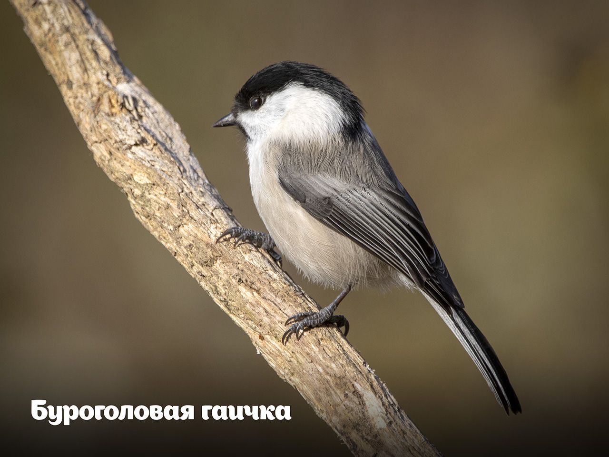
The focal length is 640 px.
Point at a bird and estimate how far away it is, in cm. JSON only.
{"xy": [341, 204], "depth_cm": 16.7}
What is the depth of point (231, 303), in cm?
15.9
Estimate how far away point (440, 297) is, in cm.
16.2
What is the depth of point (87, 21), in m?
0.16
